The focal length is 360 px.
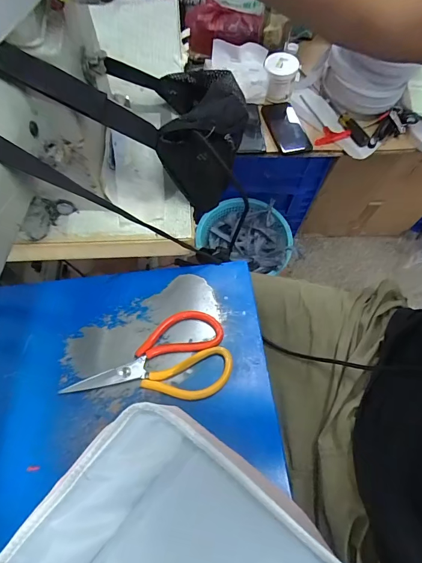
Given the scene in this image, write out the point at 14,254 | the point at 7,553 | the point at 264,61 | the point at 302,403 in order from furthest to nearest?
the point at 264,61 > the point at 302,403 > the point at 14,254 > the point at 7,553

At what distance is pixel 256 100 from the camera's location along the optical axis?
33.73 inches

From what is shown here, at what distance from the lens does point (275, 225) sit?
1036mm

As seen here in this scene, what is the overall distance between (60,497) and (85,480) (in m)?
0.028

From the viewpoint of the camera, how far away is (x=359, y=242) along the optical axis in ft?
4.217

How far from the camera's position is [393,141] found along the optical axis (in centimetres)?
83.4

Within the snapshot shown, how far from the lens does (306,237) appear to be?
1.272 m

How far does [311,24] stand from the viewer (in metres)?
0.334

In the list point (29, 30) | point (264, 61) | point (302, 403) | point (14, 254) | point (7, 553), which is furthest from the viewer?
point (264, 61)

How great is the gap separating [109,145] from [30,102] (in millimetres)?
133

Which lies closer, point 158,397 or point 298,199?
point 158,397

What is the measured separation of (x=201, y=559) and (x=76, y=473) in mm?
148

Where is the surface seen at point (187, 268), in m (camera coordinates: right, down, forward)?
(-0.031, -0.017, 0.479)

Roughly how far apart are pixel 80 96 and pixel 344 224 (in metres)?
1.091

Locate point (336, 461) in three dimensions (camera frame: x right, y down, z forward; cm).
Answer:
(15.3, 22.0, 43.4)

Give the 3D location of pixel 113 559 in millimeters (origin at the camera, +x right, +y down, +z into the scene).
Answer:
(-91, 260, 333)

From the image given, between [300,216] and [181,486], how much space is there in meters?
0.956

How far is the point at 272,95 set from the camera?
85.0 centimetres

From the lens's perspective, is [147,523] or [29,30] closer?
[29,30]

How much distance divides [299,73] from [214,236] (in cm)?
47.4

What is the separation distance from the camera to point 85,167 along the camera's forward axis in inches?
14.64

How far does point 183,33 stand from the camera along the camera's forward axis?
573 millimetres

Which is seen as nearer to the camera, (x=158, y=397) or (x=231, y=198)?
(x=158, y=397)
